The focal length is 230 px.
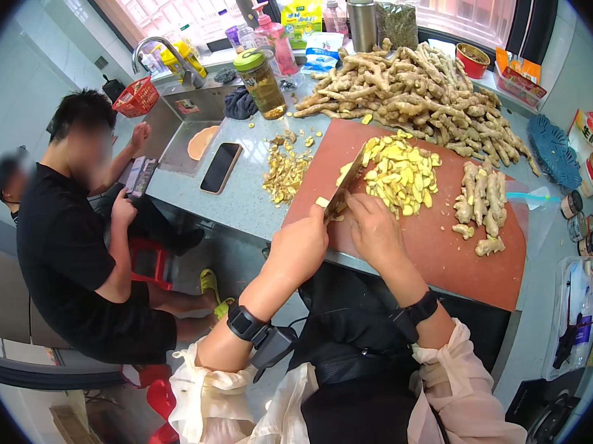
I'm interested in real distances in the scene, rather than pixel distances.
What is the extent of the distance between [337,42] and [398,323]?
769mm

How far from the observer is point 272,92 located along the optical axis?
508 millimetres

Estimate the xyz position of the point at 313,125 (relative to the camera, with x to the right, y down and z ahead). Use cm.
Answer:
(4.3, -24.2, 53.1)

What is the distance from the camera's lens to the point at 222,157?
0.566m

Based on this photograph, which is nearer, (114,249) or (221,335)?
(221,335)

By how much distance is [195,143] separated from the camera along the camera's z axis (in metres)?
0.866

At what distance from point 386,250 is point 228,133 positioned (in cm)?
52.2

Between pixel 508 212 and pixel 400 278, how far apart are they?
30.8 cm

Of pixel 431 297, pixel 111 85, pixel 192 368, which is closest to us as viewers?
pixel 192 368

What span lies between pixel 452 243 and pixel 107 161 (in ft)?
3.357

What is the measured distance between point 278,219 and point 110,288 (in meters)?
0.482

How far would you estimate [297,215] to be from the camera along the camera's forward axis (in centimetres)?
44.9

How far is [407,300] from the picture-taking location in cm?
31.4

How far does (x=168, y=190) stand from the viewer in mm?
608

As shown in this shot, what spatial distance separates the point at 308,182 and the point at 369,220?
0.581 feet

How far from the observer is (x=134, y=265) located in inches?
56.41

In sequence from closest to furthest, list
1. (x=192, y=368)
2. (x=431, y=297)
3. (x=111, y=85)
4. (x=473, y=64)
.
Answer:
(x=192, y=368), (x=431, y=297), (x=473, y=64), (x=111, y=85)

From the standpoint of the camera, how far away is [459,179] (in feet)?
1.266

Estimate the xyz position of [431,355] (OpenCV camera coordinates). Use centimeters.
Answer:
(21.1, 21.2, 26.5)

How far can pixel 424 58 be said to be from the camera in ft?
1.488

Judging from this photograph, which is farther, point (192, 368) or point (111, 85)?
point (111, 85)

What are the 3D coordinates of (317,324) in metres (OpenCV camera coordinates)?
(0.055, 0.269, 0.553)

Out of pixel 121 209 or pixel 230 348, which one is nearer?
pixel 230 348
